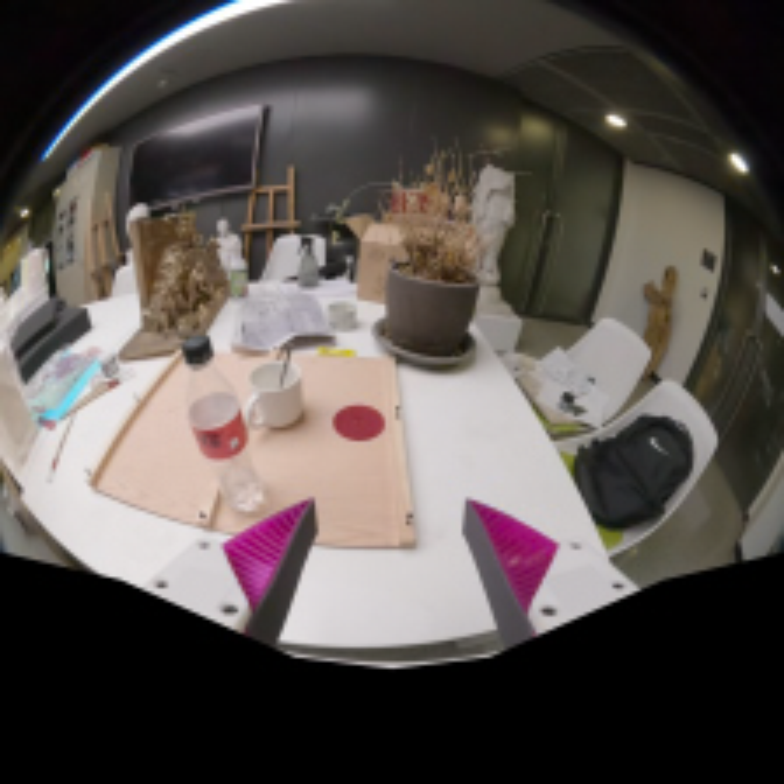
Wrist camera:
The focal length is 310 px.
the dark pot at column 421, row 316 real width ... 193 mm.
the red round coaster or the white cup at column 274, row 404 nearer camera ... The white cup.
